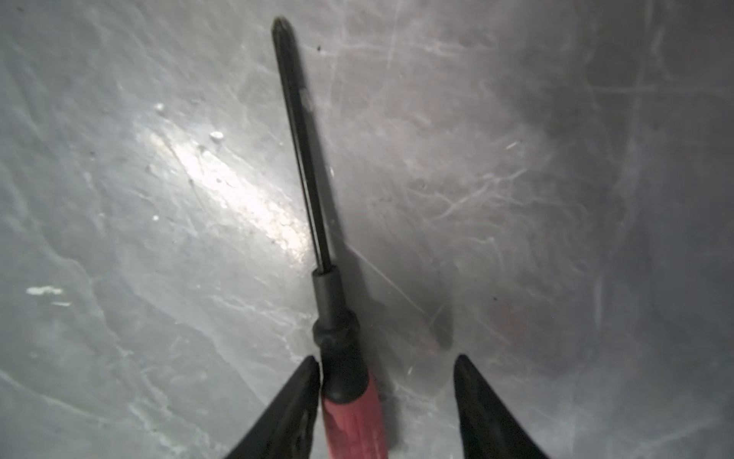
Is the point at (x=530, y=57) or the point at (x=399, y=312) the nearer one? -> point at (x=530, y=57)
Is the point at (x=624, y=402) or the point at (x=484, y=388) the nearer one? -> point at (x=484, y=388)
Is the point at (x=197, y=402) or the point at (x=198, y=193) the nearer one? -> point at (x=198, y=193)
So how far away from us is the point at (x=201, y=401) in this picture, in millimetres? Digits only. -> 105
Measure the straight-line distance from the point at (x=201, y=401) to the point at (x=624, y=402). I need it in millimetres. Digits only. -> 180
